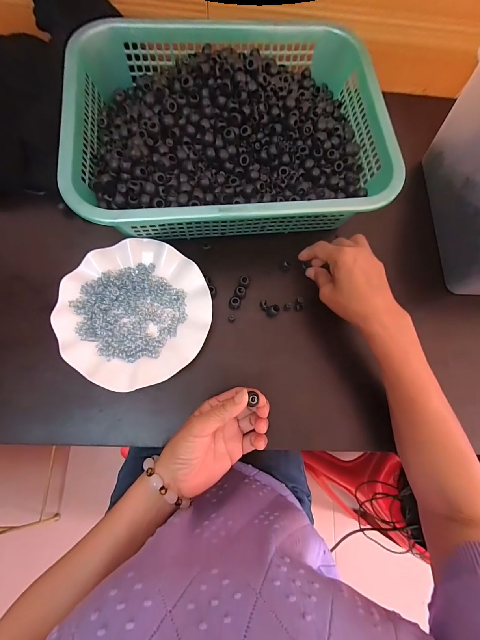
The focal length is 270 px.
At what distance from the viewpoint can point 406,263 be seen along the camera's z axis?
17.80 inches

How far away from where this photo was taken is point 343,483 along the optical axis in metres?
0.709

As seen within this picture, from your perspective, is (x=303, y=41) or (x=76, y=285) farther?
(x=303, y=41)

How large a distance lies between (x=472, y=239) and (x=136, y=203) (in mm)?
414

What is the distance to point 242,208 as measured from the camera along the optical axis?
0.982 feet

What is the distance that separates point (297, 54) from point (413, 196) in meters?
0.278

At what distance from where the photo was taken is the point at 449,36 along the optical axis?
430 millimetres

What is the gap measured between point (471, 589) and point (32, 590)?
15.08 inches

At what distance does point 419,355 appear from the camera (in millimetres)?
296

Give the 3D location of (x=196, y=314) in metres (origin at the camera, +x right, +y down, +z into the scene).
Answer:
(-0.055, -0.007, 0.353)

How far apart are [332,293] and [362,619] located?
0.892ft

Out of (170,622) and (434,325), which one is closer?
(170,622)

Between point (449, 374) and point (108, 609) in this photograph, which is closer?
point (108, 609)

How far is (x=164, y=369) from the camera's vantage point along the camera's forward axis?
12.93 inches

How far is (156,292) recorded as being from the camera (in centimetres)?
36.1

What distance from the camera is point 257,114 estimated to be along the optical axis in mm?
343

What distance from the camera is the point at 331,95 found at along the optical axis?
0.425 meters

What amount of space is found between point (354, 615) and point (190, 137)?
0.474m

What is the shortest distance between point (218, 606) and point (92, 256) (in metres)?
0.367

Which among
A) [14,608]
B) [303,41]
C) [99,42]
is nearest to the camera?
[14,608]

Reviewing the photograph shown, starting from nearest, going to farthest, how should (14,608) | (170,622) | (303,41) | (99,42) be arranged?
(170,622) < (14,608) < (99,42) < (303,41)

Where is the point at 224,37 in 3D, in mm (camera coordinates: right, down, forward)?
(-22, -397, 387)

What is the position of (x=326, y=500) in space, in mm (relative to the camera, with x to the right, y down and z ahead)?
(303, 632, 964)
